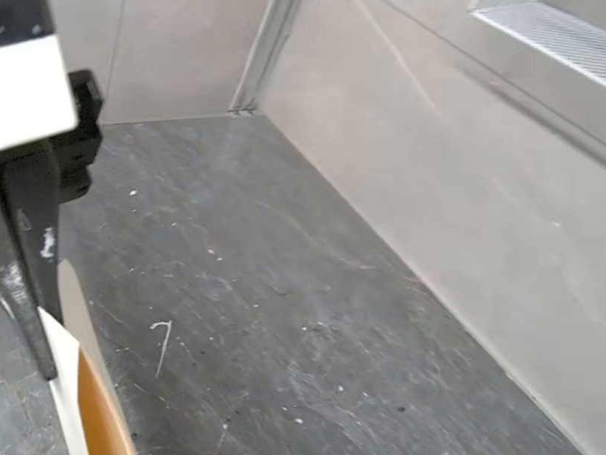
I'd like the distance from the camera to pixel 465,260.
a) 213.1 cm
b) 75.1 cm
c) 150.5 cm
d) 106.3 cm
b)
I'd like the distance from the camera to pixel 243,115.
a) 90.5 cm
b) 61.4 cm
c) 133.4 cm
a)
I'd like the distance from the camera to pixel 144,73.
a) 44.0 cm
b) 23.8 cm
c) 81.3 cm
c)
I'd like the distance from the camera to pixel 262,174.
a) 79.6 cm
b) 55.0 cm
a)
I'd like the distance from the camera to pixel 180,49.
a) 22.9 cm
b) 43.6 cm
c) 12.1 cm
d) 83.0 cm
d)
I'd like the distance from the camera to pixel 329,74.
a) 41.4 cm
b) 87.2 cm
b)
